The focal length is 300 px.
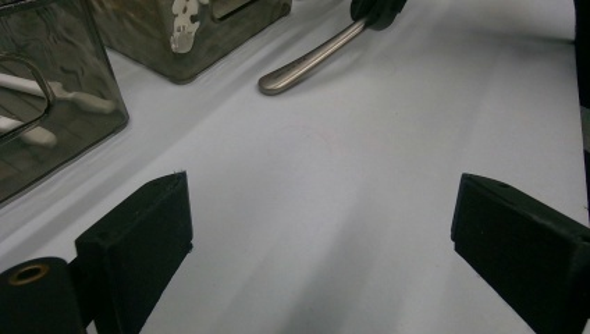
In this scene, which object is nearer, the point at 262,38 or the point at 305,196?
the point at 305,196

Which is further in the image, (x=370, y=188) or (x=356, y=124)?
(x=356, y=124)

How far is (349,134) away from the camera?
20.2cm

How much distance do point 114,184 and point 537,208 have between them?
0.17m

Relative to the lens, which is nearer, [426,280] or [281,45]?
[426,280]

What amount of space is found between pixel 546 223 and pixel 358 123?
152mm

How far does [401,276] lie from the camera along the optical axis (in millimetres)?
148

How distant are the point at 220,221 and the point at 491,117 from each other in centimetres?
21.8

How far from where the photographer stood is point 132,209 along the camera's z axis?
0.07 m

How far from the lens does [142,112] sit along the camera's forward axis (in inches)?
7.45

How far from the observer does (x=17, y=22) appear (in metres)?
0.11

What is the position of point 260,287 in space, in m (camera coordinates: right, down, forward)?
(-0.015, 0.054, 0.136)

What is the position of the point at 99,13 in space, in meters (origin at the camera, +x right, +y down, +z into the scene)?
(-0.129, -0.101, 0.197)

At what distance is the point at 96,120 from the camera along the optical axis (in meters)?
0.16

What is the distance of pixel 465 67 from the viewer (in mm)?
272

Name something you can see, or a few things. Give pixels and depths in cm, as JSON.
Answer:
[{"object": "metal handle", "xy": [306, 64], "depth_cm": 21.9}]

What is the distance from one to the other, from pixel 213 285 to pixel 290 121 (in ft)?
0.37

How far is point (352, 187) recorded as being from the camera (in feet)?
0.58
